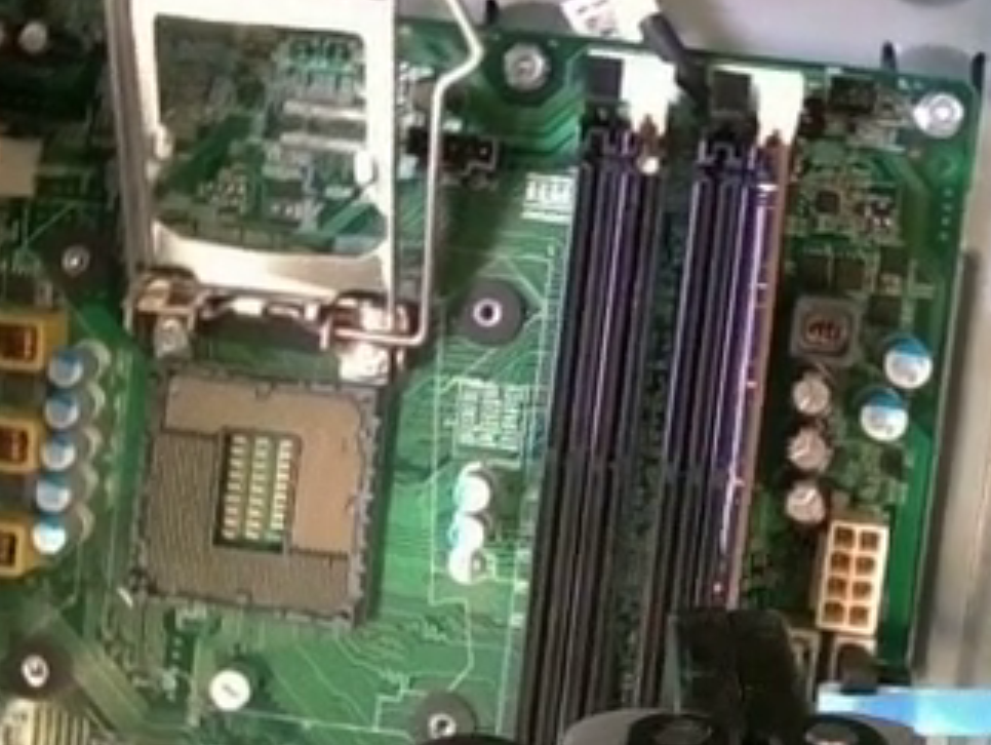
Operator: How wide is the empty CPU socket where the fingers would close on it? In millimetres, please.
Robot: 40 mm.
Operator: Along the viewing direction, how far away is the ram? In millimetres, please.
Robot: 199 mm.
